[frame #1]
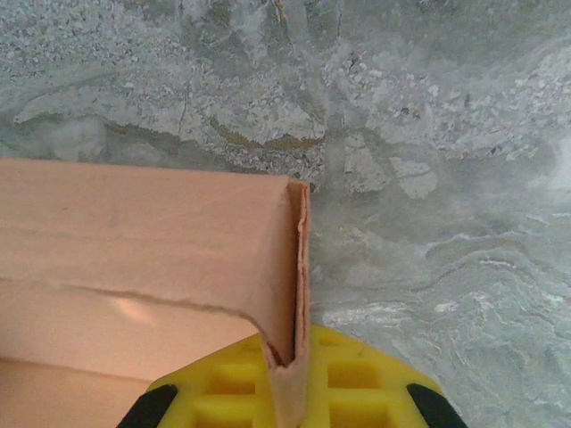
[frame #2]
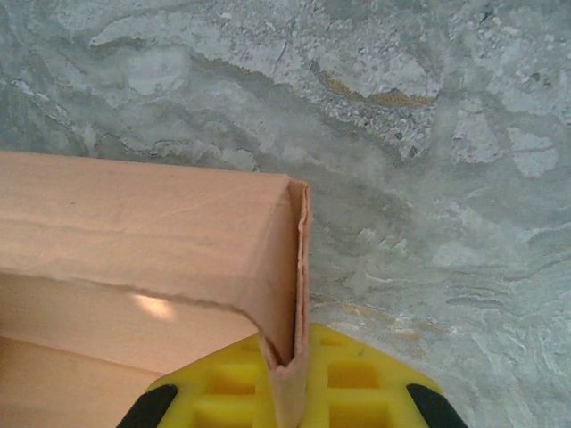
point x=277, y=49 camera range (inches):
4
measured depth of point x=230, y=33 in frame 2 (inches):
4
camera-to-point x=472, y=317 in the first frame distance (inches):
5
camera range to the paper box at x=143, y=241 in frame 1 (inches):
3
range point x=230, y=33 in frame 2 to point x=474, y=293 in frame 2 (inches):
5
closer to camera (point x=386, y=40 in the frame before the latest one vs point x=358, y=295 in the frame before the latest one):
point x=386, y=40 in the frame before the latest one
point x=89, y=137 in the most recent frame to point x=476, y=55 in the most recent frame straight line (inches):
5
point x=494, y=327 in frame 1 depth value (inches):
5
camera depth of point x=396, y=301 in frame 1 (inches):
5
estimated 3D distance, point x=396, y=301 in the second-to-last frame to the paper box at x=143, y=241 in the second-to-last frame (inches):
4
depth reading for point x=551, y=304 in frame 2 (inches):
4
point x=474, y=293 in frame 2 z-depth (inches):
5
